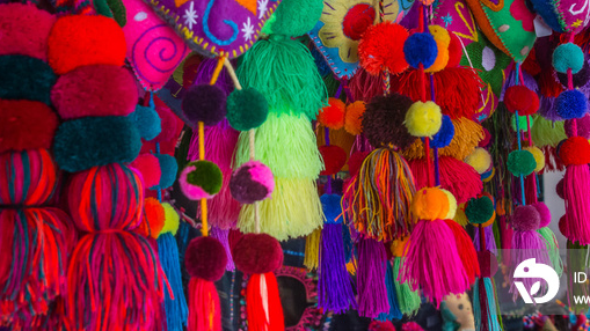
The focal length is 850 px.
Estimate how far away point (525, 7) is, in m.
0.877
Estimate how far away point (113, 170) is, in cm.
58.0
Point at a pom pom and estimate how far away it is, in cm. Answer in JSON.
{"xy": [95, 142], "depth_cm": 56.8}
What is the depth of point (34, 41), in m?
0.577
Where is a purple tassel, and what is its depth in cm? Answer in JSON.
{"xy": [334, 272], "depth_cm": 88.2}
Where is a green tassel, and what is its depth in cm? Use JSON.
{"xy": [284, 75], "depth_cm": 73.1}
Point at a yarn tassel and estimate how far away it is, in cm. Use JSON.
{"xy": [177, 293], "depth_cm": 73.7}
